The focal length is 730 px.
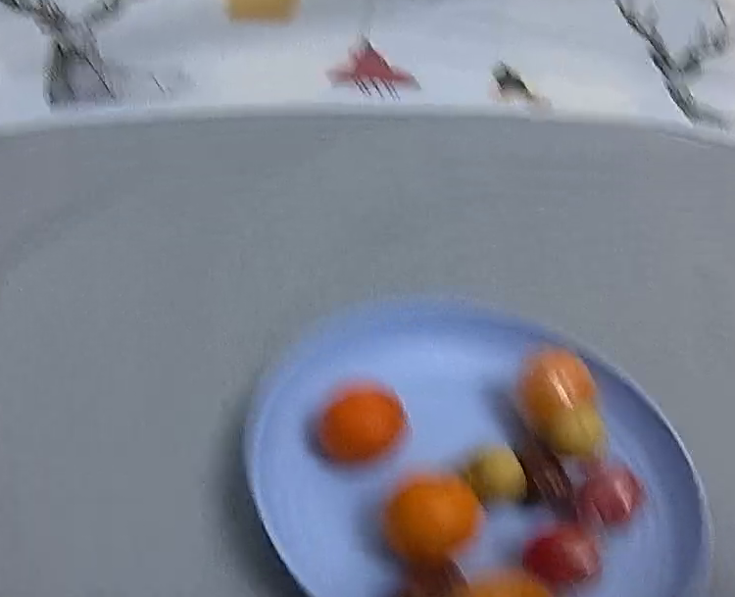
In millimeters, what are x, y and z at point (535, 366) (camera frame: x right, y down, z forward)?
(76, 29, 326)

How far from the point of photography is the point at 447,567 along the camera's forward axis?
0.824 feet

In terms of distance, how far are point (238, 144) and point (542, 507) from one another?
1.108 feet

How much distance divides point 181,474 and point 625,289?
0.980ft

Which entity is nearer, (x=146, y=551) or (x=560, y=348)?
(x=146, y=551)

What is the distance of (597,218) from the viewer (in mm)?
506

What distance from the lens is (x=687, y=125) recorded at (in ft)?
2.32

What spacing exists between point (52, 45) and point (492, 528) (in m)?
0.52

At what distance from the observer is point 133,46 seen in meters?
0.57

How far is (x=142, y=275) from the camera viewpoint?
0.38 metres

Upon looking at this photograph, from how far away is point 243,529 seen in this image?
264mm

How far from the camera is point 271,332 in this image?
0.36m

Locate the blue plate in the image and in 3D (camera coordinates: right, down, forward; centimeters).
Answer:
[682, 568], at (13.2, 10.5, 26.6)

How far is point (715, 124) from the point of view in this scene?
28.77 inches

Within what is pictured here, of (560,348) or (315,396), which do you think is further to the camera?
(560,348)

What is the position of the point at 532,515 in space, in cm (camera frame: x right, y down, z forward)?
(6.9, 8.8, 28.7)

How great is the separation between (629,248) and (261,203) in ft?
0.81

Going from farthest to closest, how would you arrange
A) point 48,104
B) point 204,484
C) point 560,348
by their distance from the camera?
point 48,104 → point 560,348 → point 204,484
